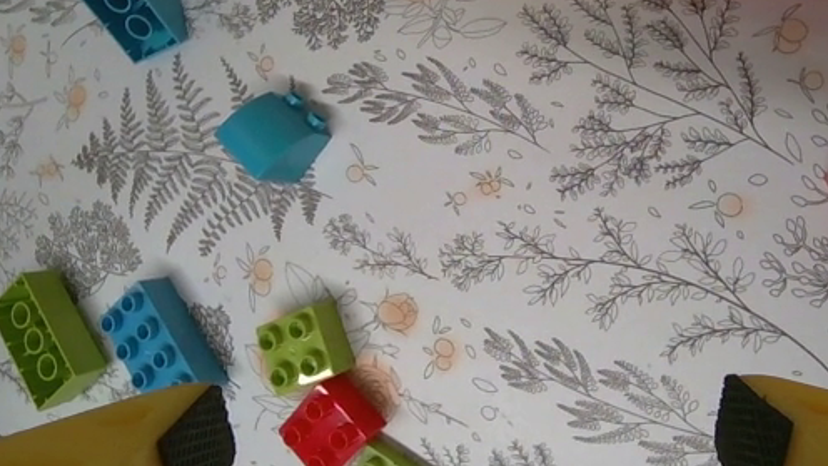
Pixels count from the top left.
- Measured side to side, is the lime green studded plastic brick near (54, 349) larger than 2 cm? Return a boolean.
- True
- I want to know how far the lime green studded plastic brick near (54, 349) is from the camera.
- 32.9 cm
